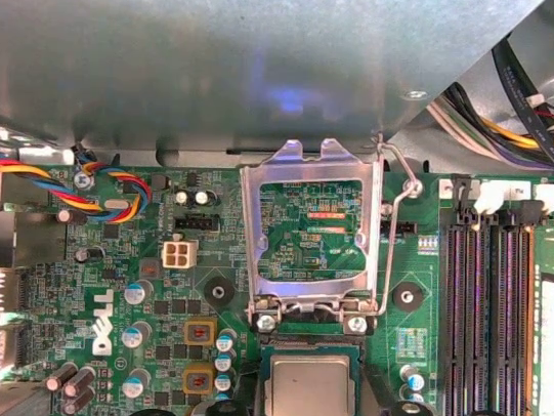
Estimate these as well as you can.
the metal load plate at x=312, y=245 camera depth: 162mm
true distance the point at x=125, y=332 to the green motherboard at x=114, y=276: 23mm
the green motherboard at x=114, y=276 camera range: 163mm
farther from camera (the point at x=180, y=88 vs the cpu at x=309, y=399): the cpu at x=309, y=399
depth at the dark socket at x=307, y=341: 152mm
